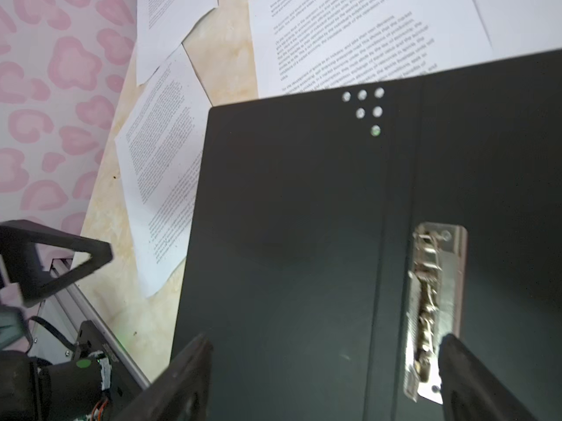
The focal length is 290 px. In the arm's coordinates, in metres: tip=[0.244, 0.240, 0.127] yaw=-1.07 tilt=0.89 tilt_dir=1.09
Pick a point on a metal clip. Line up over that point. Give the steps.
Metal clip: at (439, 241)
Spot straight below the gripper: (423, 304)
Gap right in the image: about 0.013 m
Gap up in the image: about 0.038 m
Image right, in the arm's axes = (cos(yaw), sin(yaw)) = (cos(-1.07), sin(-1.07)) = (0.480, -0.877)
Image up, in the arm's axes = (-sin(yaw), cos(yaw)) = (0.877, 0.480)
Move = gap right * image right + gap up * image up = 0.013 * (0.480, -0.877) + 0.038 * (0.877, 0.480) = (0.040, 0.007) m
Target = tip + move = (0.244, 0.240) + (0.040, 0.007) = (0.284, 0.247) m
Distance to move = sqrt(0.040^2 + 0.007^2) = 0.041 m
Lined up already (within 0.02 m)? 0.041 >= 0.02, so no
